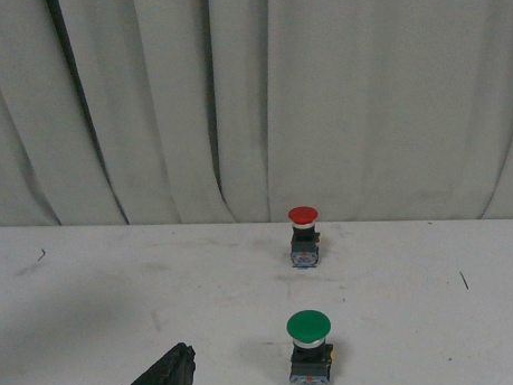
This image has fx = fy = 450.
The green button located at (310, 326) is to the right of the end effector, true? No
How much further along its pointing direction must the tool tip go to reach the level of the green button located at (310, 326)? 22.1 centimeters
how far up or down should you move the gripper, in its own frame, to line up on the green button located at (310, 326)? Down 18.3 centimeters
